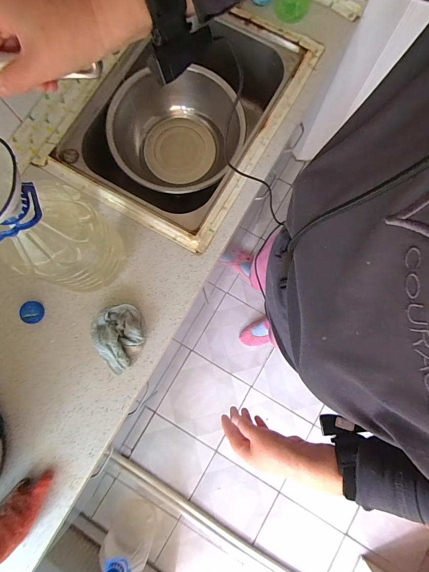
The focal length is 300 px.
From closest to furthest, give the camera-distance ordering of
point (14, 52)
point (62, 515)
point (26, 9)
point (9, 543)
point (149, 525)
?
point (26, 9), point (14, 52), point (9, 543), point (62, 515), point (149, 525)

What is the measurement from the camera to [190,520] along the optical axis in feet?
3.884

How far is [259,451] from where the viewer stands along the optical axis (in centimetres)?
43.6

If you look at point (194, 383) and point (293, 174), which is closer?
point (194, 383)

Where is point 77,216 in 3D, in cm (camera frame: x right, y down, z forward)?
(-21.7, -11.0, 47.9)

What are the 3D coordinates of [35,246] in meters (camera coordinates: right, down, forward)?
(-0.259, -0.057, 0.438)

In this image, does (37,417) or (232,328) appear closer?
(37,417)

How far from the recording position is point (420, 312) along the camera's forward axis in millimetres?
193

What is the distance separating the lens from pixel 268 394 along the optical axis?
4.202 feet

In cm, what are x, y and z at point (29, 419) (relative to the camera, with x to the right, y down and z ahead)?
(-38.8, 27.9, 63.4)

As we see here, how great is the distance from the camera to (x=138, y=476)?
1.206 m

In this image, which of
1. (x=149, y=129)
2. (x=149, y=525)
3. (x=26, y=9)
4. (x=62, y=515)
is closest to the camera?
(x=26, y=9)

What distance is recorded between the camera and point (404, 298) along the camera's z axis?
0.676 feet

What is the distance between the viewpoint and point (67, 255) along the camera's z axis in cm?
47.2

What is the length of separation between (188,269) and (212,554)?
45.54 inches

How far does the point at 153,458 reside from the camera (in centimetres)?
123.0

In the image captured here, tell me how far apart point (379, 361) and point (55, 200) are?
473 millimetres

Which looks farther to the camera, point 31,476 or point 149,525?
point 149,525

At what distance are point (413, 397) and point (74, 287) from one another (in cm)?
59.2

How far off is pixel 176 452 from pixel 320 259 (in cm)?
121.0

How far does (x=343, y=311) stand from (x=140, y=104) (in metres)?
0.804

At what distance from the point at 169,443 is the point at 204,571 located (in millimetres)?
466

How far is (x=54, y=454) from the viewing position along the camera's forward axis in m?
0.622
